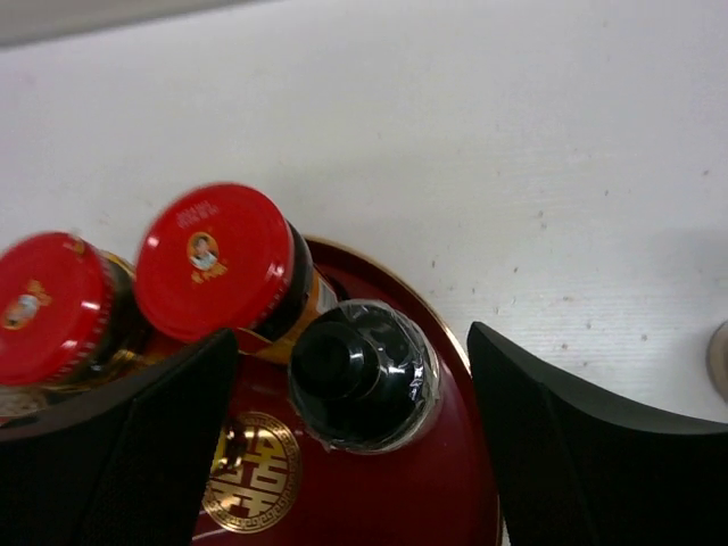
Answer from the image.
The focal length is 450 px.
Q1. Is the gripper to the left of the red tray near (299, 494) in the image? Answer yes or no.
A1. no

Q2. Say the depth of the bottle near (365, 391).
A2. 14.7 centimeters

Q3. Quick one: lateral offset from the jaws to the bottle near (365, 391)?
A3. 0.5 centimeters right

